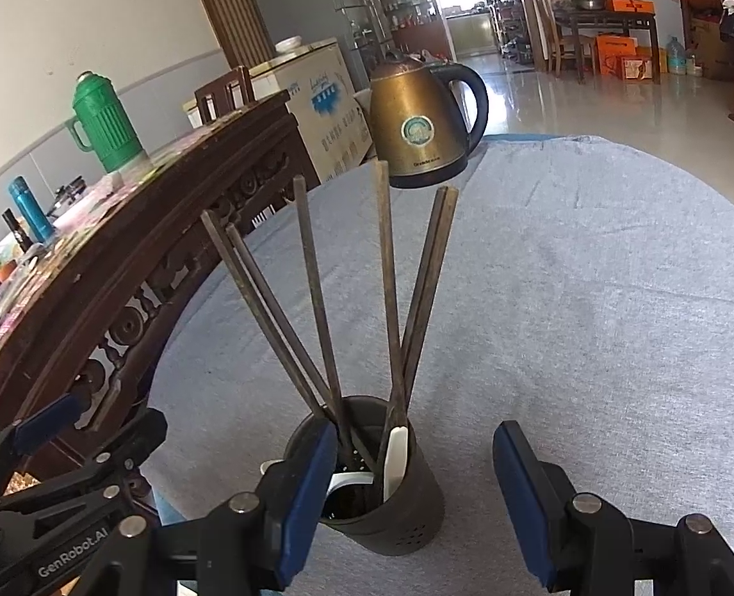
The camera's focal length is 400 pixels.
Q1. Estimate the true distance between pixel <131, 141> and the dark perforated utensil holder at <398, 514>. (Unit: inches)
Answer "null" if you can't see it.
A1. 43.6

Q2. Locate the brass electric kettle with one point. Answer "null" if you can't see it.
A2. <426, 120>

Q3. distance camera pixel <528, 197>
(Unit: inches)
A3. 20.6

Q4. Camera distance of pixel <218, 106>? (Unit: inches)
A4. 54.7

